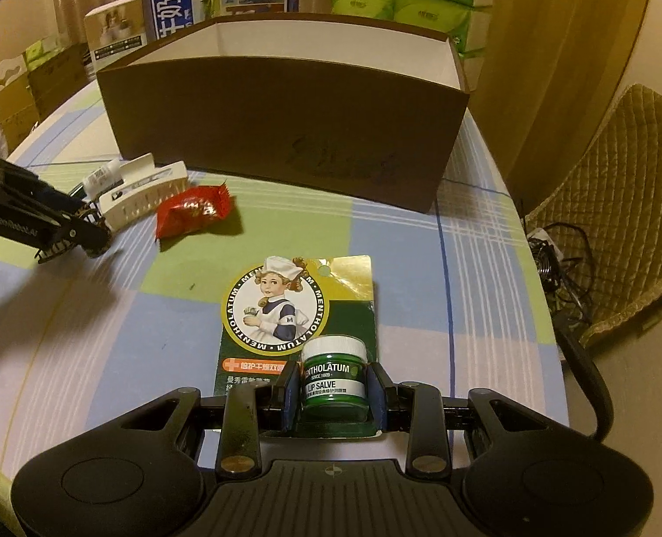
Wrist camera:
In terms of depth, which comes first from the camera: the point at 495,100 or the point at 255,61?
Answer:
The point at 255,61
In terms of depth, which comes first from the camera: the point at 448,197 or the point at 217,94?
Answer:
The point at 217,94
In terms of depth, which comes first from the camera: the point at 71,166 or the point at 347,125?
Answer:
The point at 347,125
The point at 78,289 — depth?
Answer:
20.8 cm
